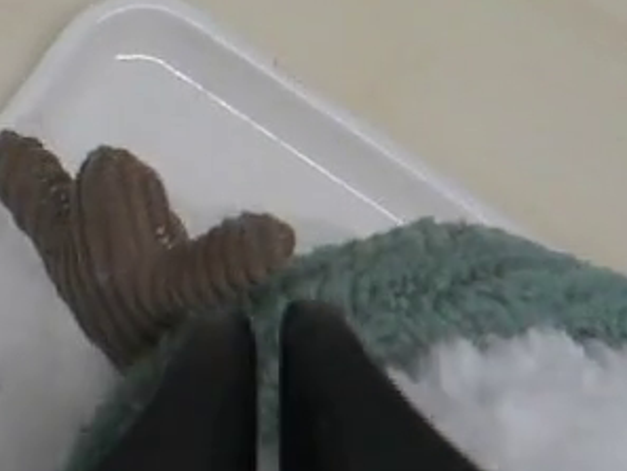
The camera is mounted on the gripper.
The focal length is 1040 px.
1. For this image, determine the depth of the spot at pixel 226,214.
33.0 cm
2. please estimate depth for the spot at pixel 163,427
8.9 cm
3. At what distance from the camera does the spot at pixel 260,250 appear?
17.1 cm
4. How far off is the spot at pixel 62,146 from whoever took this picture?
31.8 cm
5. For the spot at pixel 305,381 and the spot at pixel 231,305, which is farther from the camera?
the spot at pixel 231,305
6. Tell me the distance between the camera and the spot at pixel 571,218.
36.6 cm
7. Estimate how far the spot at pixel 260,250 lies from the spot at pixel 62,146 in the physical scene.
16.5 cm
